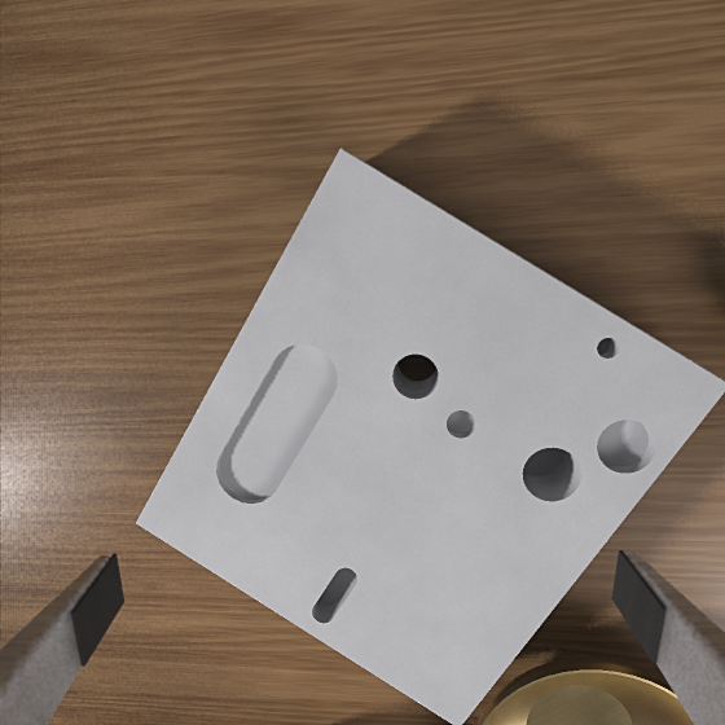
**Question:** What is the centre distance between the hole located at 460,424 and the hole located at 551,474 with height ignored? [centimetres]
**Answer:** 4.3

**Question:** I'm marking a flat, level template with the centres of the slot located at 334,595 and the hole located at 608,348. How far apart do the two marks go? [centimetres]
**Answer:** 16.1

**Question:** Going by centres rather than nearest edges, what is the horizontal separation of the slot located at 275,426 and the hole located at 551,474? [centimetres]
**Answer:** 11.9

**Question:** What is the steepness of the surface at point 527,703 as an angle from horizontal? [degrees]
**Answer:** 21

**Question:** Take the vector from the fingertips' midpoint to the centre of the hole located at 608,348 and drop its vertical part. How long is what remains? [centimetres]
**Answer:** 9.0

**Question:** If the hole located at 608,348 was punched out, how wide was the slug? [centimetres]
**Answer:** 0.8

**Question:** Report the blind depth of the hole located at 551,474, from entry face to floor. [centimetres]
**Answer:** 2.9

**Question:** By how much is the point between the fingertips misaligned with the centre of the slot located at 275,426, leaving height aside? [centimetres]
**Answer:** 5.4

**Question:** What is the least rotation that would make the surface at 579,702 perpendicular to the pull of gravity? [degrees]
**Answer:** 0

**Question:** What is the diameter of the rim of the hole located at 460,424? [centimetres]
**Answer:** 1.2

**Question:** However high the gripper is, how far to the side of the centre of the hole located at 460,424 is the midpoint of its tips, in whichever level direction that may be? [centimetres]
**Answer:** 2.7

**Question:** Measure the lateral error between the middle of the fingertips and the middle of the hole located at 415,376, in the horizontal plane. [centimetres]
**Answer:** 2.4

